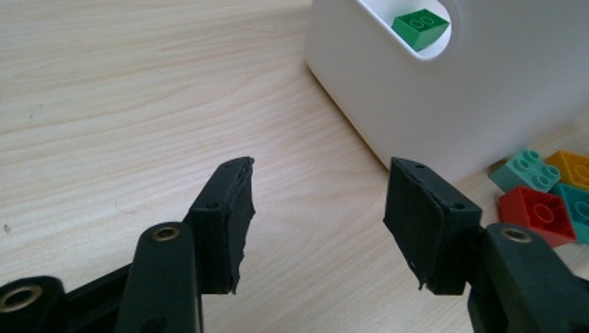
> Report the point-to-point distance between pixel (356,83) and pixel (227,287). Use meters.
roughly 0.164 m
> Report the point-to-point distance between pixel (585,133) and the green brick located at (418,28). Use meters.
roughly 0.189 m
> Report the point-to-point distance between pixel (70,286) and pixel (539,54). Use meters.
roughly 0.229 m
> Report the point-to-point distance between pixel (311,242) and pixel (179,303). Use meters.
roughly 0.135 m
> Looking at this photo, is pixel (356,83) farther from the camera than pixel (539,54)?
Yes
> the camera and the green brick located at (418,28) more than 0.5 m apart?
No
